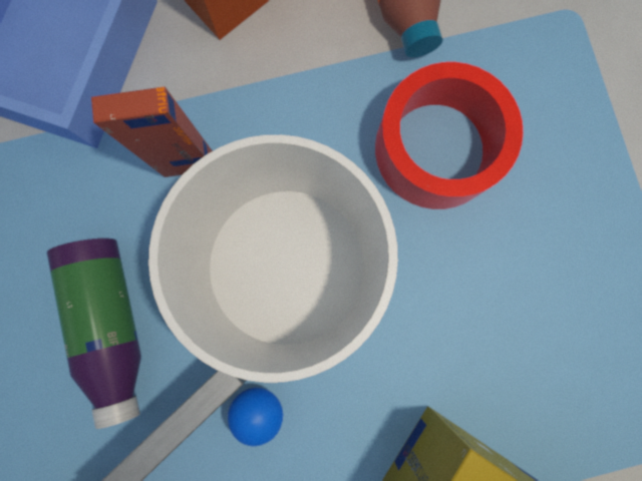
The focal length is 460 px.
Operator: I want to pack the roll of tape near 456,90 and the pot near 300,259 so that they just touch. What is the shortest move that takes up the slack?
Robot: approx. 3.8 centimetres
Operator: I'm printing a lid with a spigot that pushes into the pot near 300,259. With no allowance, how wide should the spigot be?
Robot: approx. 13.0 centimetres
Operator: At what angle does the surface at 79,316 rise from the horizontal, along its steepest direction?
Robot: approx. 1°
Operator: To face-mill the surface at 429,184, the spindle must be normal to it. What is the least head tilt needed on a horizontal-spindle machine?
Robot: approx. 89°
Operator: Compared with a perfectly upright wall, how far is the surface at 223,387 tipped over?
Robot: approx. 90°
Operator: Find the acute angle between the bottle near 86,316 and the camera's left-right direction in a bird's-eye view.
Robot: approx. 75°
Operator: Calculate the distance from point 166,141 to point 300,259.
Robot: approx. 13.0 centimetres
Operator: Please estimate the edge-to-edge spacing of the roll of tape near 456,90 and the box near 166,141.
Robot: approx. 13.1 centimetres
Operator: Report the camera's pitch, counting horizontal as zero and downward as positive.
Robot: approx. 83°
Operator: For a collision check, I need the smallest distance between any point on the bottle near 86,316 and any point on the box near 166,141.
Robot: approx. 6.0 centimetres
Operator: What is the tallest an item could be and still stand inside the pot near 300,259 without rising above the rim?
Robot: approx. 10.1 centimetres
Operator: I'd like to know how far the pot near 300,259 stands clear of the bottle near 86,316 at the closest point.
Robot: approx. 5.3 centimetres
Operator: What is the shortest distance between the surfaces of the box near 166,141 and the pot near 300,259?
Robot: approx. 2.9 centimetres
